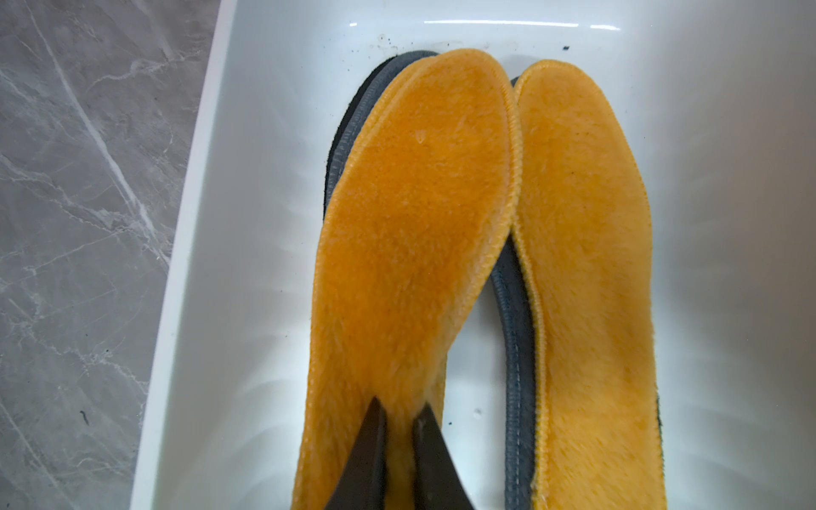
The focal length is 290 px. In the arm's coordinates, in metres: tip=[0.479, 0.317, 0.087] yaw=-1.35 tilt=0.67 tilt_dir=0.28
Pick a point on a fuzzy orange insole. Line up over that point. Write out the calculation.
Fuzzy orange insole: at (426, 194)
Going straight down, the gripper lands at: (401, 413)
Error right in the picture ≈ 0.009 m
Error up in the picture ≈ 0.073 m
Picture right, in the arm's axes = (cos(yaw), sin(yaw)) = (cos(-1.35), sin(-1.35)) = (0.219, -0.976)
Picture up, in the arm's axes = (-sin(yaw), cos(yaw)) = (0.976, 0.219)
Move = error right * picture right + error up * picture up = 0.009 * (0.219, -0.976) + 0.073 * (0.976, 0.219) = (0.073, 0.007) m
Target = tip + move = (0.479, 0.317) + (0.073, 0.007) = (0.552, 0.324) m
Length of the move = sqrt(0.073^2 + 0.007^2) = 0.073 m
Lined up to begin with (within 0.02 m)? 0.073 >= 0.02, so no
